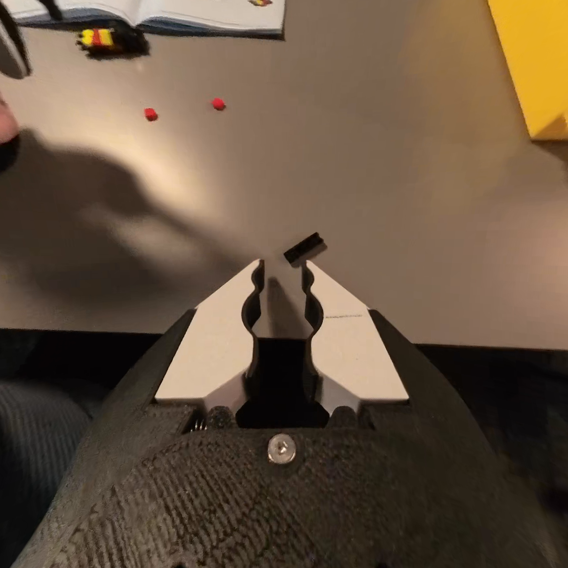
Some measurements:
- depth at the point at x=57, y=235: 0.169m.
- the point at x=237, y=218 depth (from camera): 0.173m.
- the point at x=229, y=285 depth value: 0.110m.
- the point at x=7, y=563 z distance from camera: 0.115m.
